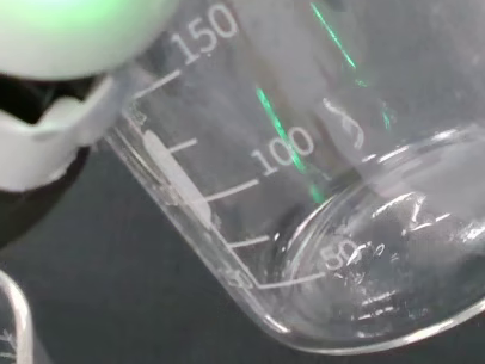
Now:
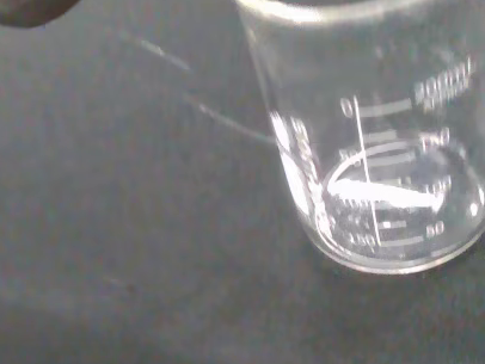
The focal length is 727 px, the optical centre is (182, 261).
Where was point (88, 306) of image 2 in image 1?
[144, 280]
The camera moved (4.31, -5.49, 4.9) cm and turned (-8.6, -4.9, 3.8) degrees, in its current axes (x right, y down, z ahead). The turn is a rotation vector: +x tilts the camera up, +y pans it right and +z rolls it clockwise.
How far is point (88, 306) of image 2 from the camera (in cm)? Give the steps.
In image 1: (144, 280)
Lens distortion: small
Corrected for the turn = (144, 280) rotated by (8.6, 4.9, -3.8) degrees = (204, 171)
Shift in y = 171 − 306 = -135 px
Pixels from centre = 171 − 261 = -90 px
Depth = (focal length × move down − pixels from centre × move ahead) ÷ shift = (727 × (-5.49) − (-90) × 4.9) ÷ (-135) = (-3991.23 − (-441)) ÷ (-135) = -3550.23 ÷ (-135) = 26.3 cm
